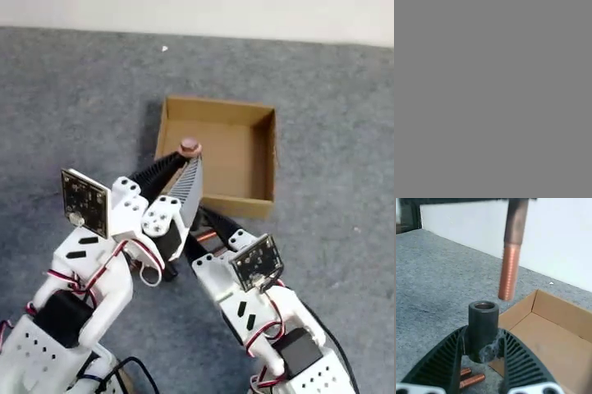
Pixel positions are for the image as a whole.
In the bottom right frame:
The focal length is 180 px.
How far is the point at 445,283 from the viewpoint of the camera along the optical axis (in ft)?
1.359

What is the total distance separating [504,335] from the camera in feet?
0.377

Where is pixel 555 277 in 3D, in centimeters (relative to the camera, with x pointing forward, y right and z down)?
(48.2, 16.0, -4.7)

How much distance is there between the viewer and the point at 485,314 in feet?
0.343

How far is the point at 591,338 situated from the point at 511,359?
0.250 metres

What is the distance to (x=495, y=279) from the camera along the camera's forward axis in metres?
0.447

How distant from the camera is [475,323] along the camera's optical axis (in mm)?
107

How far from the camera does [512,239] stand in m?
0.095

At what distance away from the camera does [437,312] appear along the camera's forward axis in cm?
32.9

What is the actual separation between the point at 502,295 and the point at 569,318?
240 mm

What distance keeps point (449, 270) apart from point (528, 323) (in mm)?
255

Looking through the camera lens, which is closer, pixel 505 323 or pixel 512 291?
pixel 512 291

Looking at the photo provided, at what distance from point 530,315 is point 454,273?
222mm

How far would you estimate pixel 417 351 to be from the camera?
0.257 meters

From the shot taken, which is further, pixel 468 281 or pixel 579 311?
pixel 468 281

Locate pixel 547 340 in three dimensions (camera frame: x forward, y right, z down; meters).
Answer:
(0.295, 0.085, 0.070)

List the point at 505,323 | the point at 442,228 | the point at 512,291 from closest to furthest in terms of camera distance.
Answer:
1. the point at 512,291
2. the point at 505,323
3. the point at 442,228
